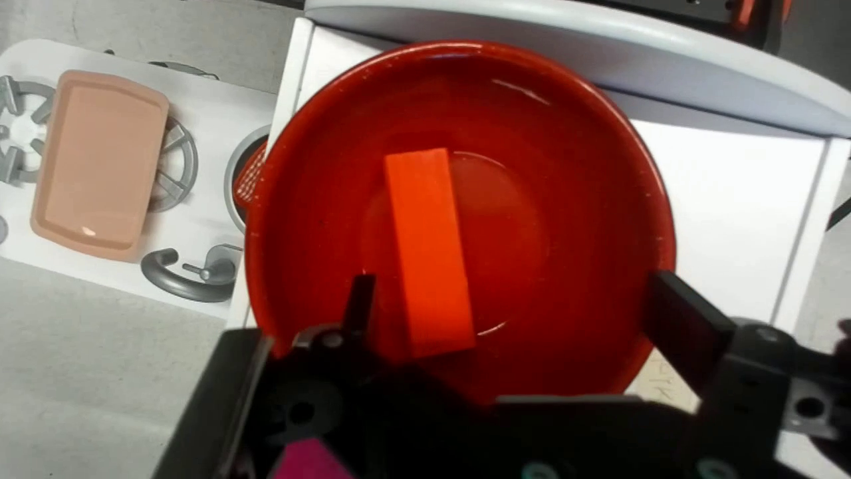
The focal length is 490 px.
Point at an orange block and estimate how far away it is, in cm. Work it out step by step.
Location: (431, 253)
Endpoints: (415, 151), (444, 353)
Span in pixels = √((444 − 415)² + (353 − 151)²) = 204 px
Actual span ≈ 9.0 cm
Distance from the camera = focal length × actual span ÷ span in pixels = 490 × 9.0 ÷ 204 = 21.6 cm
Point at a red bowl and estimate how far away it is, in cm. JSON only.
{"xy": [572, 199], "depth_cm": 20.5}
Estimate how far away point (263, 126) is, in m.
0.62
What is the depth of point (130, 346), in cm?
114.4
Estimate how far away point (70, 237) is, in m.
0.63
